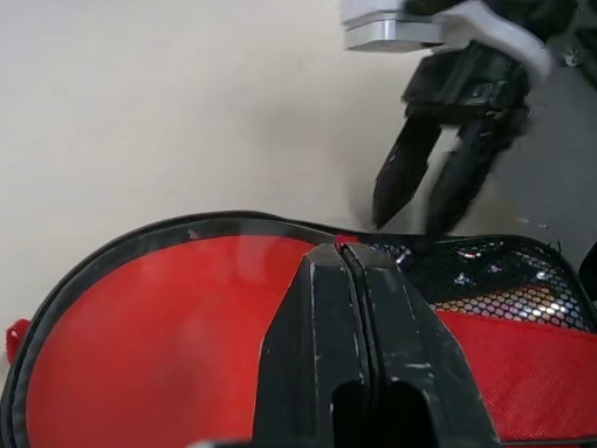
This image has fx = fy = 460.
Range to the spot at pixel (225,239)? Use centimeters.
About 26.3 centimeters from the camera.
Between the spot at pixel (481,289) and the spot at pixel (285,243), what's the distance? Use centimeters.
Approximately 10.5 centimeters.
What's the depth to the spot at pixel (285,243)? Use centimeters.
It's 25.4 centimeters away.
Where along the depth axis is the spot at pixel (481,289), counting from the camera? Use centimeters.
Close to 22.8 centimeters.
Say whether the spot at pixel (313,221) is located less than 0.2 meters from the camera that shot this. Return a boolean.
false
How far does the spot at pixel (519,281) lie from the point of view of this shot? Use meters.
About 0.229 meters from the camera.
